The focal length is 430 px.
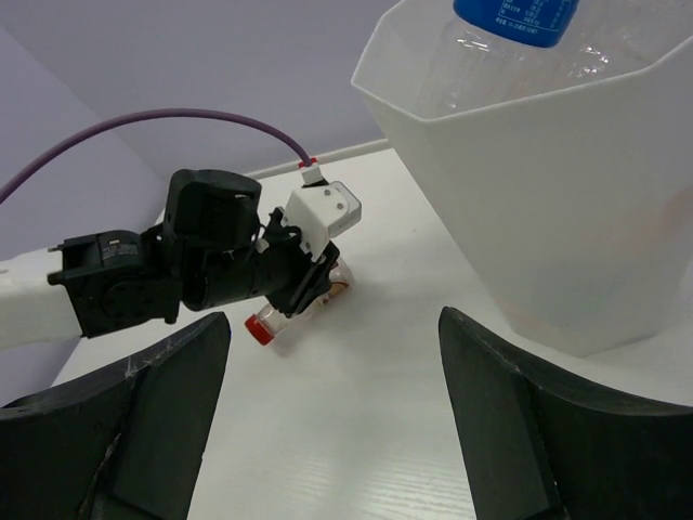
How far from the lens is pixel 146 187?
96.6 cm

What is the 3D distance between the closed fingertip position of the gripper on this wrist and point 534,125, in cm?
11.9

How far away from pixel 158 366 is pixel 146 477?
2.3cm

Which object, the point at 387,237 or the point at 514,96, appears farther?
the point at 387,237

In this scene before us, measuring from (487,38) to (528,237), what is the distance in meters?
0.113

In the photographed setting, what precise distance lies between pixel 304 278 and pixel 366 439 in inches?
6.67

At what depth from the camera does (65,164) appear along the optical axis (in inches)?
32.29

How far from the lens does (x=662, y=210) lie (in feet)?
0.718

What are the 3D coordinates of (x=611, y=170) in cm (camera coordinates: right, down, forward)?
(12.0, -4.2, 19.4)

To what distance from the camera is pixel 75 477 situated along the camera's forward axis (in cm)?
6.7

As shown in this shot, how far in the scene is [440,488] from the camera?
360 millimetres

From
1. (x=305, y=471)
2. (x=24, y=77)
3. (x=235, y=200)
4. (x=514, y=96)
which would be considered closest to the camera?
(x=514, y=96)

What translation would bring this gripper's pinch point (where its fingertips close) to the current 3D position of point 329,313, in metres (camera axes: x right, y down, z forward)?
(-0.019, 0.044, 0.394)

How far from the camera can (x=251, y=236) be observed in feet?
1.200

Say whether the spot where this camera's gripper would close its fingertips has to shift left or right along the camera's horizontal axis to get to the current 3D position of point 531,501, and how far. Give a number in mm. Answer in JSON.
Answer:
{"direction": "right", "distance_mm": 37}

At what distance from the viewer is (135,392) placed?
0.085 metres

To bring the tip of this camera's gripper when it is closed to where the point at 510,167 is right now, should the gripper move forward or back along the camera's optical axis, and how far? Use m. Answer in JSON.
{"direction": "forward", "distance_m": 0.056}

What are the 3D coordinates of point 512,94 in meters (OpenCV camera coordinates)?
(0.095, -0.098, 0.247)

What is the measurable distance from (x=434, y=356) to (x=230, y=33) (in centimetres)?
57.8

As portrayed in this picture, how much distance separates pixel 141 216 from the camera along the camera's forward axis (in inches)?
37.42

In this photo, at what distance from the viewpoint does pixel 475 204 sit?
242 millimetres

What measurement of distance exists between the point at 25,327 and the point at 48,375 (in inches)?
22.96

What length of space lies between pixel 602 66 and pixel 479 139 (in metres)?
0.104

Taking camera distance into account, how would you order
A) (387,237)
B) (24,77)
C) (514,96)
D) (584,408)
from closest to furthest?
(584,408), (514,96), (387,237), (24,77)

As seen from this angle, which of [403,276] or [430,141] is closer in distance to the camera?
[430,141]

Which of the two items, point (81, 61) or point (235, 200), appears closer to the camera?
point (235, 200)

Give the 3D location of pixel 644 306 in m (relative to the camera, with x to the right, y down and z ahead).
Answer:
(0.214, 0.031, 0.306)
